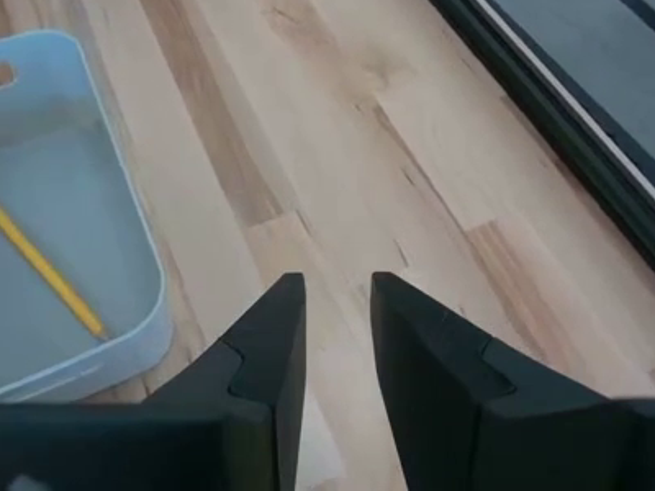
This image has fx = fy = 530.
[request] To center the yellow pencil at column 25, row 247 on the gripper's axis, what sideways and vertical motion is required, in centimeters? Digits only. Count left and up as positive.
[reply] +16.8, -8.3
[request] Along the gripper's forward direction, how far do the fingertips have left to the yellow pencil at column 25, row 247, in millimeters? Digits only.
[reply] 191
